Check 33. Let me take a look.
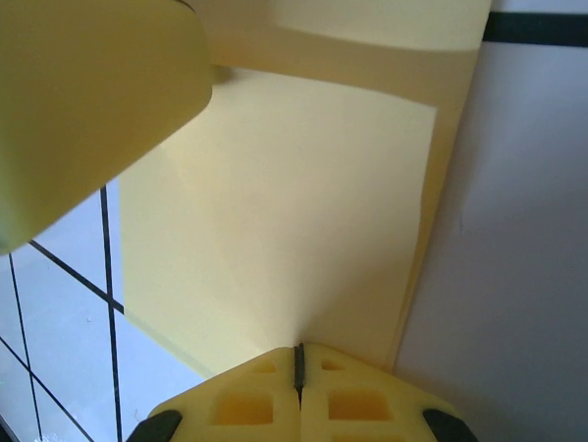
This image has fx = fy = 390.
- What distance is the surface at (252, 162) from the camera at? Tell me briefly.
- Roughly 9.0 cm.
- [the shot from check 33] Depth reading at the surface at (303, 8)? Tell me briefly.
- Estimated at 7.4 cm.
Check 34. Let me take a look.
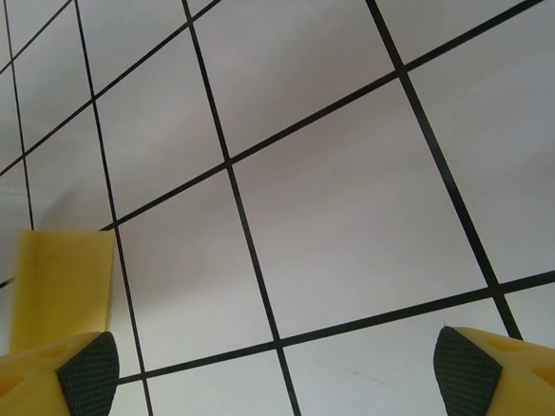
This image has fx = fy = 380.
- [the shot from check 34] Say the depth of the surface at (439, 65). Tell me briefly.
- Approximately 16.2 cm.
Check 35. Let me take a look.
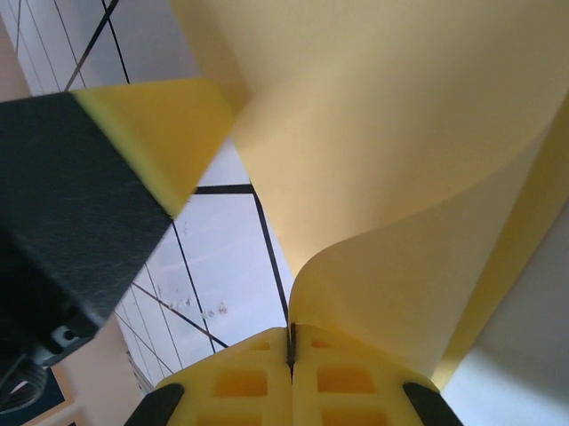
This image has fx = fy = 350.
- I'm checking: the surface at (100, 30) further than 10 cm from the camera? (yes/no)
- Yes
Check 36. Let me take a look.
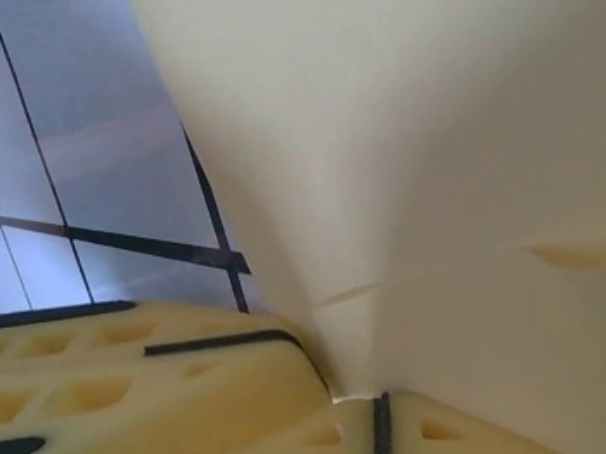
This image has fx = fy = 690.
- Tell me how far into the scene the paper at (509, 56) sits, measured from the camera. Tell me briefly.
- About 5.8 cm.
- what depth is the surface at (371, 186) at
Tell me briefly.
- Roughly 8.2 cm from the viewpoint.
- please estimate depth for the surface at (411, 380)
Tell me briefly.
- Somewhere near 8.9 cm.
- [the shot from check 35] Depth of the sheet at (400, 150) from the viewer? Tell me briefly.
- It's roughly 8.2 cm from the lens.
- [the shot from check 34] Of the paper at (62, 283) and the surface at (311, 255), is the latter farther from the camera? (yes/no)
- No
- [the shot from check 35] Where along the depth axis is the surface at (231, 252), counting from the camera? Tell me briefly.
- It's 16.8 cm away.
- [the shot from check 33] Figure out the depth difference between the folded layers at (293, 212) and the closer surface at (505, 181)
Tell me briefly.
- 2.6 cm.
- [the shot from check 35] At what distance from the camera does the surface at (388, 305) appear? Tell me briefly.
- 9.9 cm or so.
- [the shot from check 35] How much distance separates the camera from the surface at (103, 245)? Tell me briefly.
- I'd estimate 8.3 cm.
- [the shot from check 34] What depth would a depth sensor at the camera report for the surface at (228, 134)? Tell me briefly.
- Somewhere near 21.3 cm.
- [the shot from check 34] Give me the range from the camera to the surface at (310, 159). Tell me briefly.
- About 18.7 cm from the camera.
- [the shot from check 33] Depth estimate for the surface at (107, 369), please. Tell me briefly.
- It's about 16.7 cm away.
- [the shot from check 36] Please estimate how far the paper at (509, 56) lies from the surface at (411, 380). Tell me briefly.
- ~4.7 cm
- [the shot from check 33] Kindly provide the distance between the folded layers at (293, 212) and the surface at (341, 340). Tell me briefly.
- Somewhere around 3.1 cm.
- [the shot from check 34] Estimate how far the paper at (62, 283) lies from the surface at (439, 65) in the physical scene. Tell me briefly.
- Best guess: 28.4 cm.
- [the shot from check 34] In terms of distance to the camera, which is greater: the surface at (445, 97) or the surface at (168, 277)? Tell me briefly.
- Farther: the surface at (168, 277)
